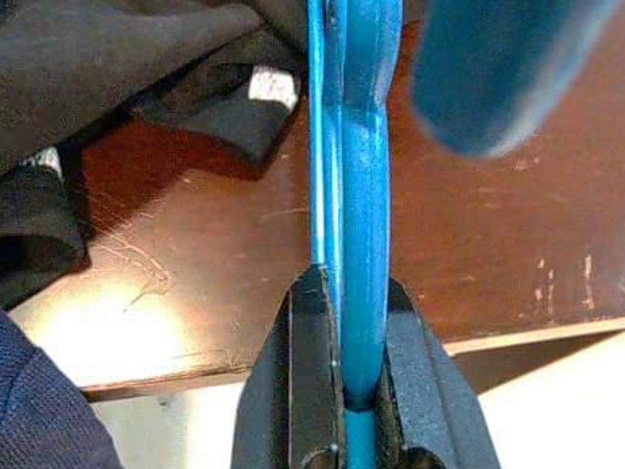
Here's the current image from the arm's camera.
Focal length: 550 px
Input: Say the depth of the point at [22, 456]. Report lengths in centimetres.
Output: ~12.5 centimetres
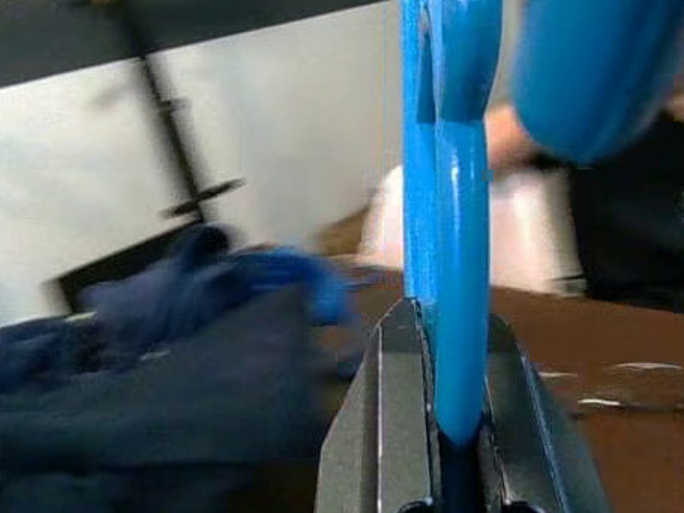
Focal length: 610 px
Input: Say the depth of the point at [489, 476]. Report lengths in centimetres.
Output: ~6.7 centimetres
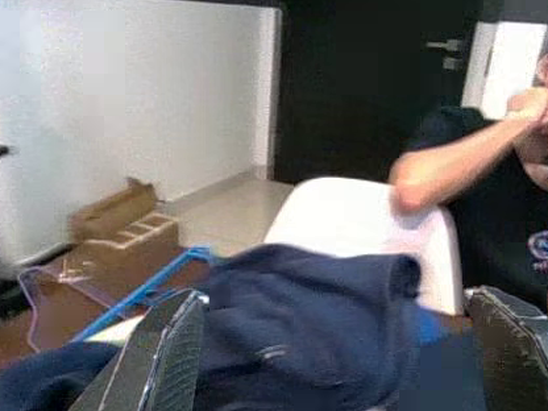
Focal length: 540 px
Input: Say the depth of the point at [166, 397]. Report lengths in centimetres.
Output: ~8.0 centimetres
